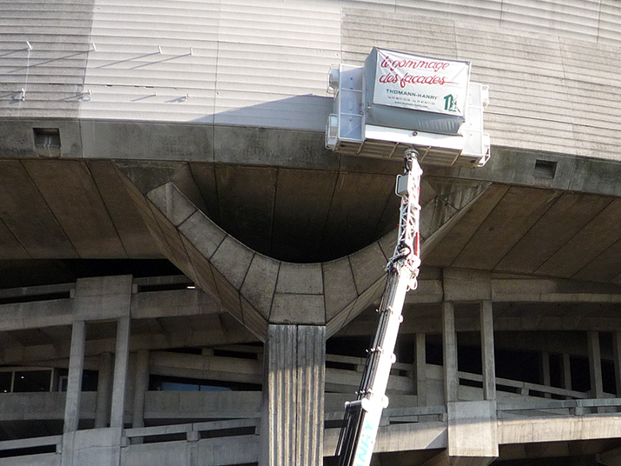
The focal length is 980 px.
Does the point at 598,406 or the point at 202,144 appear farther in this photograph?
the point at 598,406

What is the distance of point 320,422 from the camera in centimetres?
2778

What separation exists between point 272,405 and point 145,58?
399 inches

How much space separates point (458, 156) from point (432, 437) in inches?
384

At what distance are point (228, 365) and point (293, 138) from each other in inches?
517

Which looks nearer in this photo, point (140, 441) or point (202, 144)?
point (202, 144)

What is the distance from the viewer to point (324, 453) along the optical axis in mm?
30075

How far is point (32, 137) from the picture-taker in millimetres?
27172

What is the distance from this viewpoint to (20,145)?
27237mm

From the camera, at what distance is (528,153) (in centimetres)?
2737

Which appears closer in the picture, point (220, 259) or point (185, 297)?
point (220, 259)

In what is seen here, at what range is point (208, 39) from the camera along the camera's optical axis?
2827 centimetres

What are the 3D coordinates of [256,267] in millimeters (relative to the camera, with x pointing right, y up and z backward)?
(-1500, -1003, -28580)

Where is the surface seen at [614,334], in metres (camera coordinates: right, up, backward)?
(12.14, -4.03, -37.88)

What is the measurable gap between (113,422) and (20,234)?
668 cm

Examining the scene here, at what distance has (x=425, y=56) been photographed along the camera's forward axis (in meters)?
28.2

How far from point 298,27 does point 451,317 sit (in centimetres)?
1122

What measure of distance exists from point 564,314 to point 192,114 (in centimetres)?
1719

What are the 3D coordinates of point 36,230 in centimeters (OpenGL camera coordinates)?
(-842, 1, -3218)

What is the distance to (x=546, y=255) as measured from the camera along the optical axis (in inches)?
1271

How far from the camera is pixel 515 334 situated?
40.0 m
